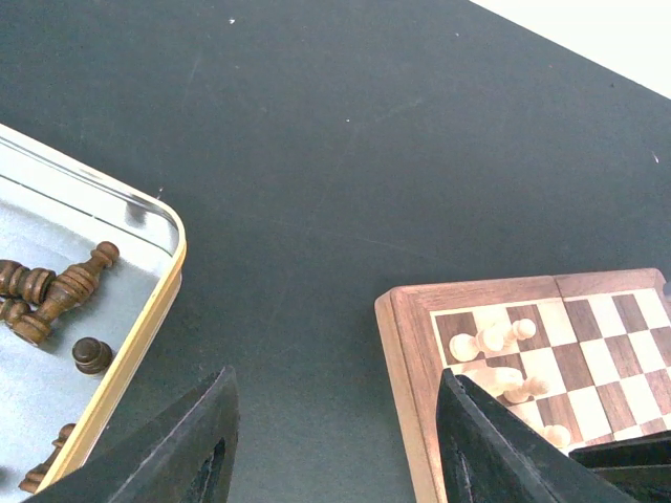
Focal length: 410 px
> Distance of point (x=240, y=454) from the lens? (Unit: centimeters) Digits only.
20.9
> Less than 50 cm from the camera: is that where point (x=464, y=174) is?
yes
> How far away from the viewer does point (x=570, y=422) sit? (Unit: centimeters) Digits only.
26.3
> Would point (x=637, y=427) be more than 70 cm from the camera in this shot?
no
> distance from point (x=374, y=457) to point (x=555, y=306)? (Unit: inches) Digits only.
6.7
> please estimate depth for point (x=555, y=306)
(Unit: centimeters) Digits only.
29.9
